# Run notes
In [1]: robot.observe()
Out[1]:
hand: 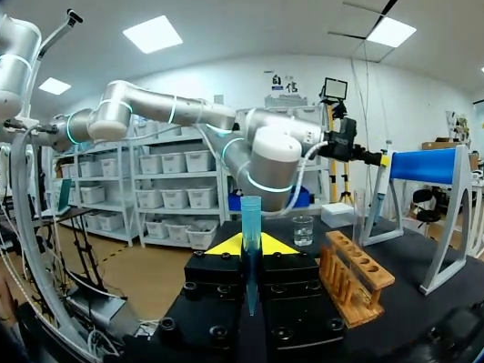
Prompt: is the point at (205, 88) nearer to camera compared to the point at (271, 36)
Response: No

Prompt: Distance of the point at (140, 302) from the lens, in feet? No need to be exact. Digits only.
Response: 4

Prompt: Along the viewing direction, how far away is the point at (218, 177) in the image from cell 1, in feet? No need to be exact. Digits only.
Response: 7

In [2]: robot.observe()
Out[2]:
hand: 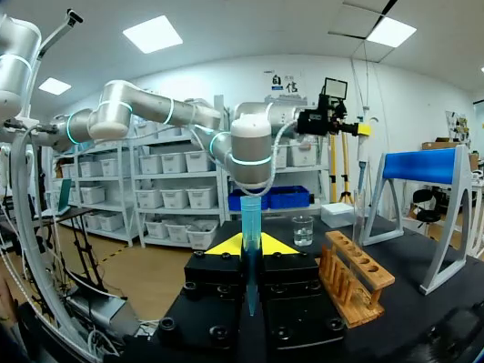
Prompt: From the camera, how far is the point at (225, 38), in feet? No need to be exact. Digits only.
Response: 6

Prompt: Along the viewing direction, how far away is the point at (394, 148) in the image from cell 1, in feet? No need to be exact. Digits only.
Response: 7

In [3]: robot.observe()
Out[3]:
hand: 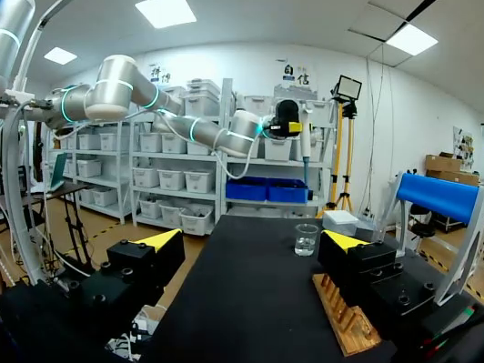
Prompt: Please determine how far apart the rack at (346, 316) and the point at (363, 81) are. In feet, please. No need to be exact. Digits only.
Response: 10

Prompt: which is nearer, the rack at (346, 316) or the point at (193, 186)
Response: rack at (346, 316)

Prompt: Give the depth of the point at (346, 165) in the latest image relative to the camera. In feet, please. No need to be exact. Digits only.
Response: 8

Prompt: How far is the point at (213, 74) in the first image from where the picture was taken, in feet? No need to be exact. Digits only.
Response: 8

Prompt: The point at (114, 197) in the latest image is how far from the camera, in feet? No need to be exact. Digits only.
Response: 8

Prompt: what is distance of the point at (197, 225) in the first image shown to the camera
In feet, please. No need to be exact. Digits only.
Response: 7

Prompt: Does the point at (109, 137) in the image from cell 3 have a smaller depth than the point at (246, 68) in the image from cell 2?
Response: Yes

